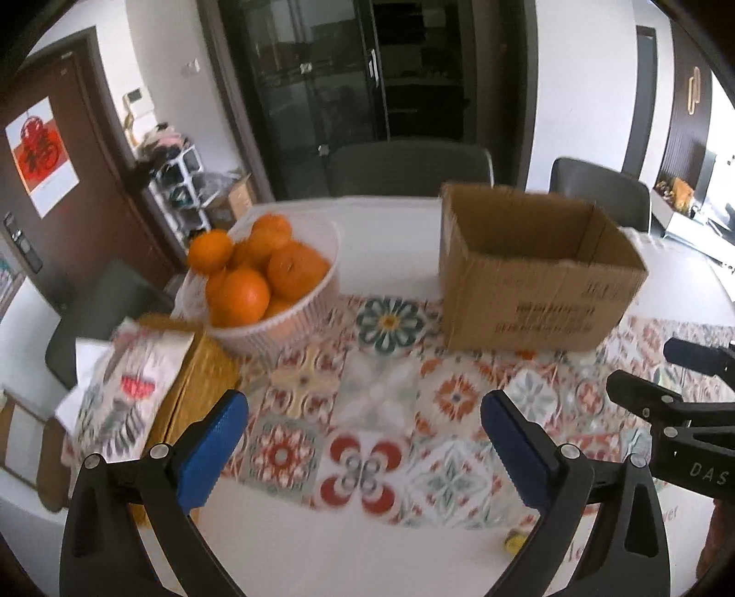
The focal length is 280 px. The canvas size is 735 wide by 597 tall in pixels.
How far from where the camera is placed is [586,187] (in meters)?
0.487

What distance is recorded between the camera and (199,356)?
0.278m

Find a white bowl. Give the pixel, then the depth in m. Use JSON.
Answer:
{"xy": [294, 322], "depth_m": 0.338}

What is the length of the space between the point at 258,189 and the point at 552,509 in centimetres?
181.6

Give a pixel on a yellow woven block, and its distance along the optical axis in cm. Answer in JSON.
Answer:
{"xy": [198, 391], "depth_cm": 27.2}

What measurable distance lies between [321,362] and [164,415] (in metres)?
0.204

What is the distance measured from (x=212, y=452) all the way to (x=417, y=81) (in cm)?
326.4

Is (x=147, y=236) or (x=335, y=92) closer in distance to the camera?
(x=335, y=92)

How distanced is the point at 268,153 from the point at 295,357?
1.546 meters

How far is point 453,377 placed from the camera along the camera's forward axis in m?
0.317

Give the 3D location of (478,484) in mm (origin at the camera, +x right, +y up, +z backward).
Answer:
(118, -177, -234)

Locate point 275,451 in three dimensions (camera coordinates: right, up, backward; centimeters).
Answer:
(-10.1, -16.0, -28.5)

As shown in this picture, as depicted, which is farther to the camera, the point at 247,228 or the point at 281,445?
the point at 247,228

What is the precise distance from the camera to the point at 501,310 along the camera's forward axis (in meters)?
0.258

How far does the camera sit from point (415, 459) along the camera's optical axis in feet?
0.863

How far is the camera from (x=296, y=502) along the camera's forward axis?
0.805ft

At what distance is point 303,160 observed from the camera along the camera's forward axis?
1.456m

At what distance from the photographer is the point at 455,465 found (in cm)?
25.2

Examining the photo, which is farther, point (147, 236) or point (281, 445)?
point (147, 236)
